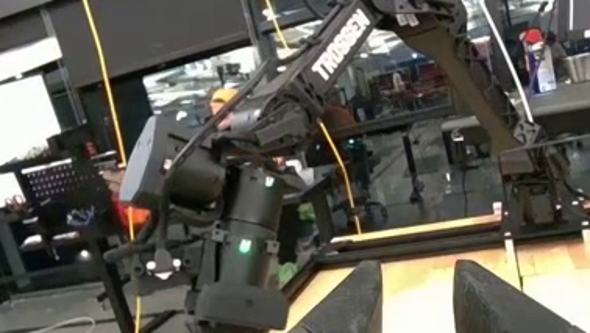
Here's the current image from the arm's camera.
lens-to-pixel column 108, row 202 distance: 7.6 ft
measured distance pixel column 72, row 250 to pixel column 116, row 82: 5.5 ft
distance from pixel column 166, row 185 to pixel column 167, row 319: 10.4 ft
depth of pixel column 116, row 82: 12.7 ft
